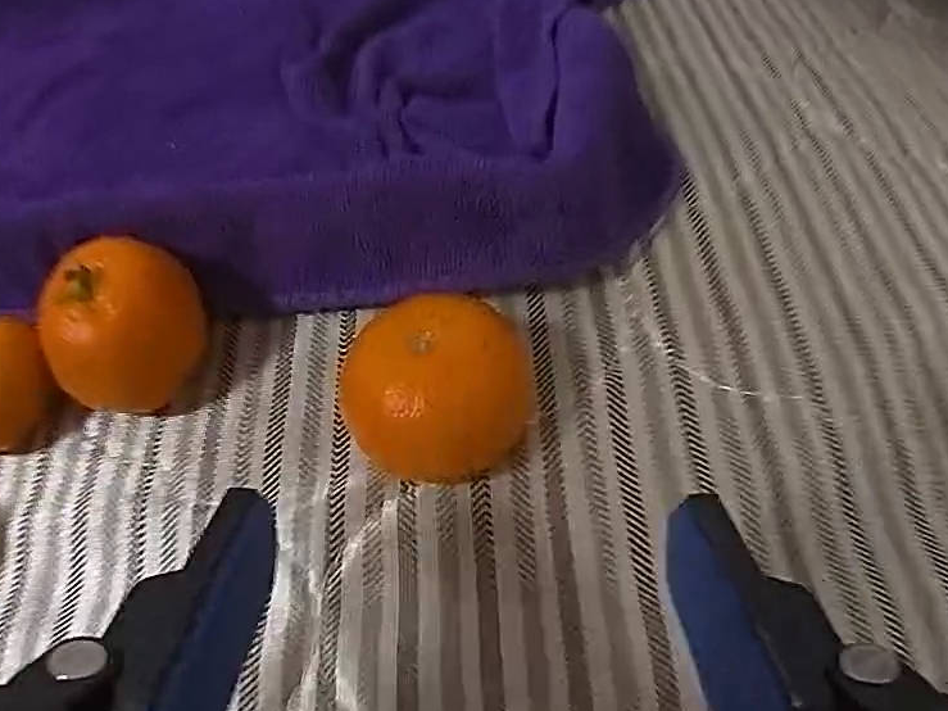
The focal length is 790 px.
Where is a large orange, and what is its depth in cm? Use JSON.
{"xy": [435, 384], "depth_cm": 15.1}
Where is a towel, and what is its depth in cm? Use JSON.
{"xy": [341, 94], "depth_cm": 24.8}
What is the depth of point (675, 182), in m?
0.213
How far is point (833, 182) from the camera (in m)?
0.215
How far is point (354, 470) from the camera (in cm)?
16.9
